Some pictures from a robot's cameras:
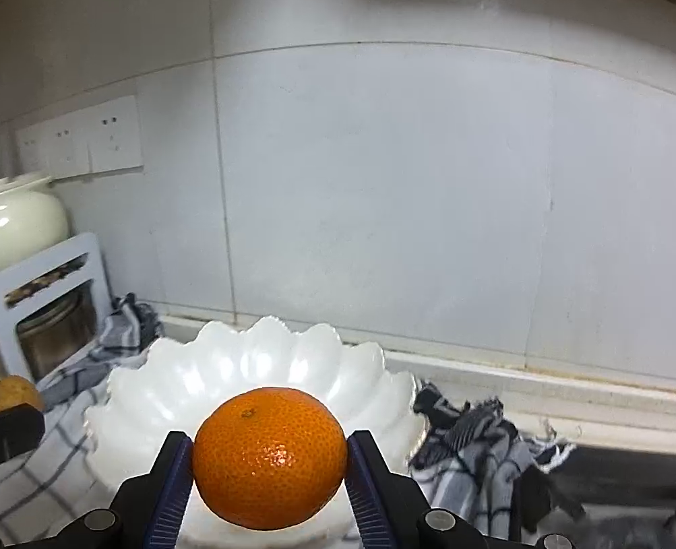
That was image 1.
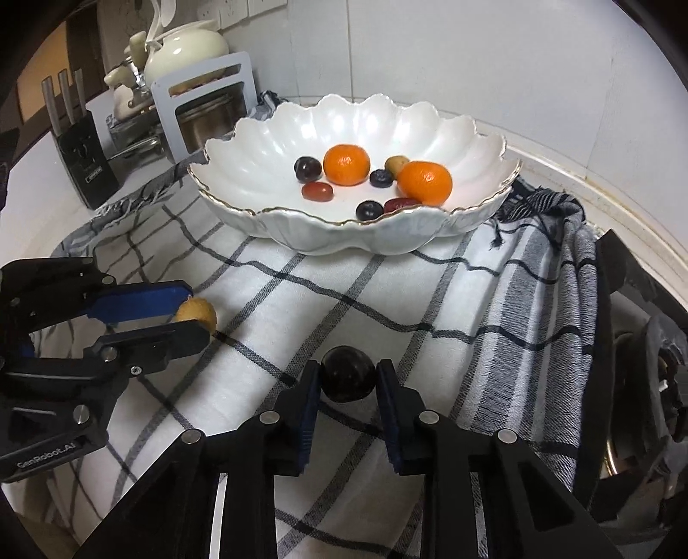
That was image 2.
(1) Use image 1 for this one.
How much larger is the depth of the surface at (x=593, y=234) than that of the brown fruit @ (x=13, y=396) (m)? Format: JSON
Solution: {"estimate_m": 0.229}
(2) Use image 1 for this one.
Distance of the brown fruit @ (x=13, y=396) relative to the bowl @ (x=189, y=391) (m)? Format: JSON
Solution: {"estimate_m": 0.280}
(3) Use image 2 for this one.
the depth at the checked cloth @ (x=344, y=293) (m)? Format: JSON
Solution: {"estimate_m": 0.173}
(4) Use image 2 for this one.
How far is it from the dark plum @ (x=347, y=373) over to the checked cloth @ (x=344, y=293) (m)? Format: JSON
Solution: {"estimate_m": 0.072}
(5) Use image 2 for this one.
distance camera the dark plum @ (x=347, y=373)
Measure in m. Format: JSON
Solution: {"estimate_m": 0.109}
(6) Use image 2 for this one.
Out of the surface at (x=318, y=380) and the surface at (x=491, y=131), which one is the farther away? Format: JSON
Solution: {"estimate": "surface at (x=491, y=131)"}
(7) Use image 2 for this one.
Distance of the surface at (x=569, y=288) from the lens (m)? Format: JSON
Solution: {"estimate_m": 0.122}
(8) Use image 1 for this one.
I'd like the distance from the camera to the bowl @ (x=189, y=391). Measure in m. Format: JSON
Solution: {"estimate_m": 0.390}
